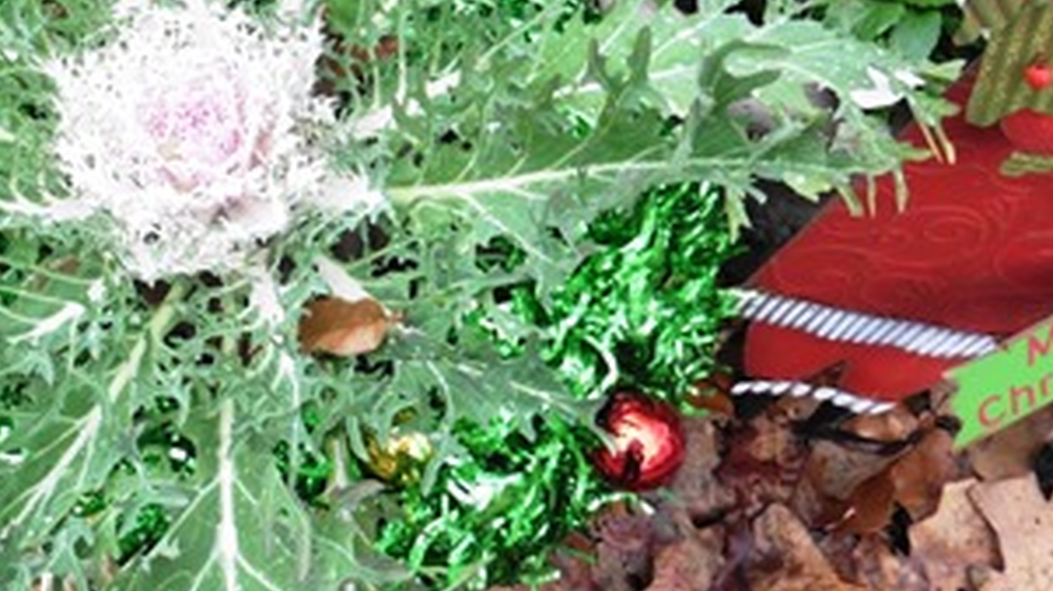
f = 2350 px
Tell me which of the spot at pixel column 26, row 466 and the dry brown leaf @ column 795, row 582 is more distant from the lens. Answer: the dry brown leaf @ column 795, row 582
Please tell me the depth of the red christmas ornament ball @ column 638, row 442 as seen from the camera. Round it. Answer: roughly 97 centimetres
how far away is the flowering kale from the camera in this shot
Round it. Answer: roughly 92 centimetres
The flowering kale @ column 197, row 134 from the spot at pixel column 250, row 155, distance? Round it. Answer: roughly 2 centimetres
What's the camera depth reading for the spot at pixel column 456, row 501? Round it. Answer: roughly 93 centimetres
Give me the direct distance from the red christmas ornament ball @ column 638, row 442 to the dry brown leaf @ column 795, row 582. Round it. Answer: roughly 25 centimetres
